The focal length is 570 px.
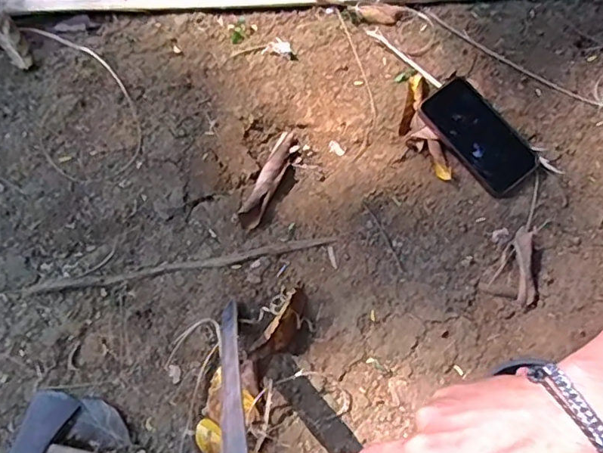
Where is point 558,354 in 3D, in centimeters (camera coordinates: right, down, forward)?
(27.9, 13.9, 60.2)

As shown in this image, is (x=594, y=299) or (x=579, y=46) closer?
(x=594, y=299)

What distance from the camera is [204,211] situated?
66.9 centimetres

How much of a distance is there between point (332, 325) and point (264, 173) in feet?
0.642

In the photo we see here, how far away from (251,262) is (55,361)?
23.0 cm

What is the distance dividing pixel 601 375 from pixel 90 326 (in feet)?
1.718

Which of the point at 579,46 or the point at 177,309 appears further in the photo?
the point at 579,46

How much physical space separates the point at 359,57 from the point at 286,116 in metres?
0.124

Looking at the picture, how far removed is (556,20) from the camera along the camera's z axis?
0.733 m

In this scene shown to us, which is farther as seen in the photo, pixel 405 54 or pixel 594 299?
pixel 405 54

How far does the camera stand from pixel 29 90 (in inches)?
29.24

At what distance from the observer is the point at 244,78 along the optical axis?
72.4 centimetres

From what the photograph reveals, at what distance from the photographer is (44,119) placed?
72.5 cm

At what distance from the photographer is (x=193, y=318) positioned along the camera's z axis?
629mm

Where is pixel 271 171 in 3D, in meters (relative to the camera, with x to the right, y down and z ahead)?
(-0.034, -0.064, 0.675)

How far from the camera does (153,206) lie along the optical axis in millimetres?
676

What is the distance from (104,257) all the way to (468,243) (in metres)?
0.414

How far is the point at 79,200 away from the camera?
686mm

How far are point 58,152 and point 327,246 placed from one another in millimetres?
347

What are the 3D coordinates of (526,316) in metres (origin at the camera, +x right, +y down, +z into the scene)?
(0.251, 0.100, 0.619)

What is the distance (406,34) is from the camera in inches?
29.19
